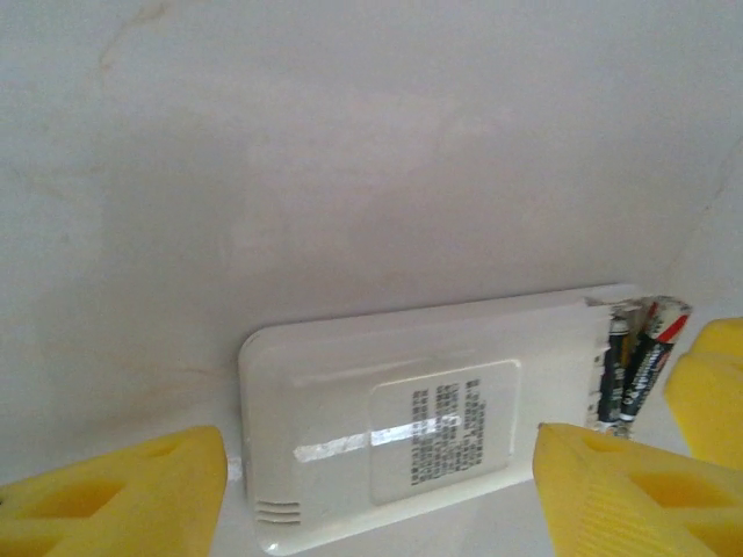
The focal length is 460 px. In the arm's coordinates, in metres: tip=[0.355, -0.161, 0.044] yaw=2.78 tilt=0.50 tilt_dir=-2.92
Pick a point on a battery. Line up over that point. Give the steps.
Battery: pixel (669, 313)
Going straight down, the gripper lands at: (361, 426)
Offset right in the image ≈ 0.098 m
Offset up in the image ≈ 0.015 m
Image right, in the arm's axes = (cos(yaw), sin(yaw)) = (cos(2.78), sin(2.78)) = (-0.935, 0.354)
Image up, in the arm's axes = (-sin(yaw), cos(yaw)) = (-0.354, -0.935)
Move = offset right × image right + offset up × image up = 0.098 × (-0.935, 0.354) + 0.015 × (-0.354, -0.935) = (-0.097, 0.021) m
New position = tip + move = (0.355, -0.161) + (-0.097, 0.021) = (0.258, -0.140) m
Distance to move = √((-0.097)² + 0.021²) = 0.099 m
Lined up before the move (within 0.02 m)? 0.099 ≥ 0.02, so no
